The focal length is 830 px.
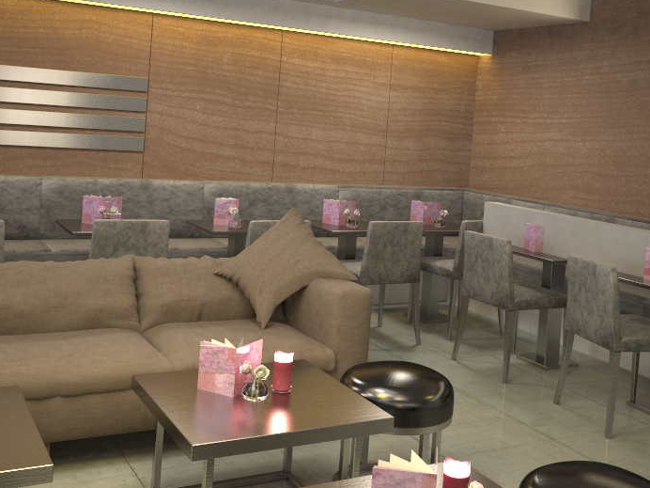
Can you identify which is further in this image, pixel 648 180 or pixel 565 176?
pixel 565 176

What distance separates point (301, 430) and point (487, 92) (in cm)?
480

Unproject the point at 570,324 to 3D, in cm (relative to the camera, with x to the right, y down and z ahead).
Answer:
(121, 40, 410)

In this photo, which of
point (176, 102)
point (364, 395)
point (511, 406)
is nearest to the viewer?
point (364, 395)

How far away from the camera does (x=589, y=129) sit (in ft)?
18.9

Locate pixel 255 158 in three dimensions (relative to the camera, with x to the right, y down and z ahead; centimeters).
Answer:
(-51, -63, 612)

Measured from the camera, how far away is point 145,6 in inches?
212

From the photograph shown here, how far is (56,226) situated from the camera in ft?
17.7

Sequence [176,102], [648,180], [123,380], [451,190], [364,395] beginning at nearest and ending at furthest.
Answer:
[364,395] < [123,380] < [648,180] < [176,102] < [451,190]

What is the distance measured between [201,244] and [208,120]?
0.94 m

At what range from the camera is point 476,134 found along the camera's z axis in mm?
6925

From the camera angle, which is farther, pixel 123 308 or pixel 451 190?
pixel 451 190

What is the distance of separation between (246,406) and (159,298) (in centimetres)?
110

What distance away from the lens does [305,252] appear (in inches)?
149

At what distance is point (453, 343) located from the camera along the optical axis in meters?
5.27

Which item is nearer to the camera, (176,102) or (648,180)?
(648,180)

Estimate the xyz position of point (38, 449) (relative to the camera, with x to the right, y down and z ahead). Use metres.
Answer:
(-0.75, 0.53, 2.32)

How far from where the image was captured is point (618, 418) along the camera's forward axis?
406cm

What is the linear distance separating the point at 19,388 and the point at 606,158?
4.20 m

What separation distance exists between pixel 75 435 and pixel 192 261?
0.97 m

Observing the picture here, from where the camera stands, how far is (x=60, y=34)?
17.6ft

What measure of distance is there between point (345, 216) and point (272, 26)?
61.6 inches

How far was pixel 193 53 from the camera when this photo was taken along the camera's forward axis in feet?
18.9
